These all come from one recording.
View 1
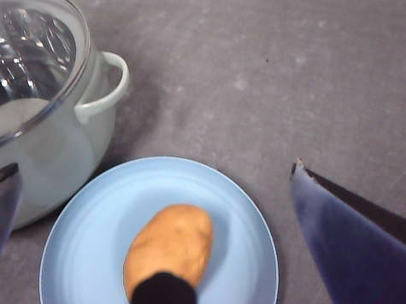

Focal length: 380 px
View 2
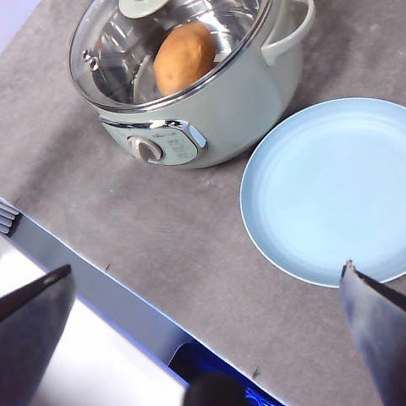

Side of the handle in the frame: right.
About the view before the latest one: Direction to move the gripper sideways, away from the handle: right.
